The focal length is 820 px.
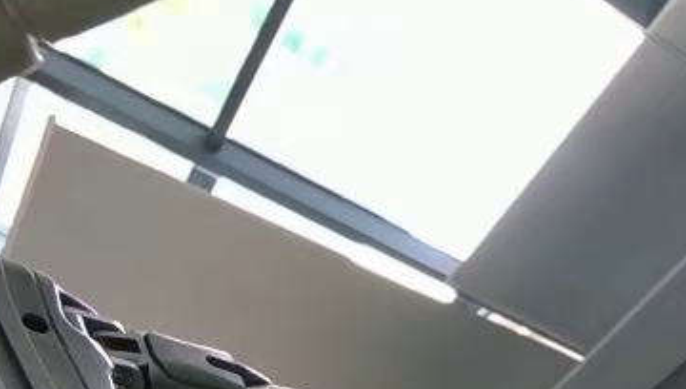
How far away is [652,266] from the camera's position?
309.6 centimetres

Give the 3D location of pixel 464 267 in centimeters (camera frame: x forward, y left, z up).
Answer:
(317.2, -47.6, -28.6)

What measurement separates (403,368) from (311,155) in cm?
94.3

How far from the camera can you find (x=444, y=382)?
3.360 metres

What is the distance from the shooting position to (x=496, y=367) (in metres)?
3.316

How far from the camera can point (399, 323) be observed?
3.213 meters

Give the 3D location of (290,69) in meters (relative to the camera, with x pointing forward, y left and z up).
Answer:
(2.976, 0.164, 0.421)

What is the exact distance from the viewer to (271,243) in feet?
9.990

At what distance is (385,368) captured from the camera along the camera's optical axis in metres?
3.324

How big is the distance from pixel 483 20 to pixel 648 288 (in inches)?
49.13

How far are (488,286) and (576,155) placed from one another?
64.1 cm

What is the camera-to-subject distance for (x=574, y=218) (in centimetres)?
303.0

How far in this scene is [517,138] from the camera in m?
3.026

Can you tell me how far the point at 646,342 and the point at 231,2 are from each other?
2.027 metres

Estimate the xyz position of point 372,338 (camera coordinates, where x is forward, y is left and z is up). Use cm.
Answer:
(325.1, -12.3, -57.3)

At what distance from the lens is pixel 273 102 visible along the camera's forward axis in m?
3.030

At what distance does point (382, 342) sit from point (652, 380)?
3.841ft

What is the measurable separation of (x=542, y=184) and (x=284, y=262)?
3.238 ft
